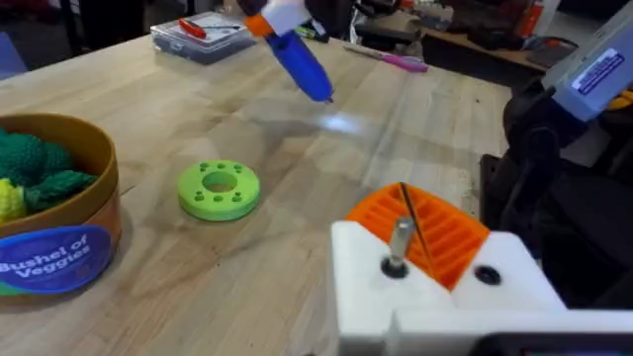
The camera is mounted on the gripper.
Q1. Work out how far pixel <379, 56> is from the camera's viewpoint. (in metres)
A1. Approximately 0.887 metres

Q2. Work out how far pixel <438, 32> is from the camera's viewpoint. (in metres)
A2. Approximately 1.842 metres

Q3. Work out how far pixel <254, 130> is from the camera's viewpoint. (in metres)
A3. Approximately 0.534 metres

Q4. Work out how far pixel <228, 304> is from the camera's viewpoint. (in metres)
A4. Approximately 0.305 metres

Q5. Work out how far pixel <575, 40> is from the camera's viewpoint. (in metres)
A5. Approximately 1.899 metres

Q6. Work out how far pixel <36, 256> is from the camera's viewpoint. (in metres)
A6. Approximately 0.240 metres

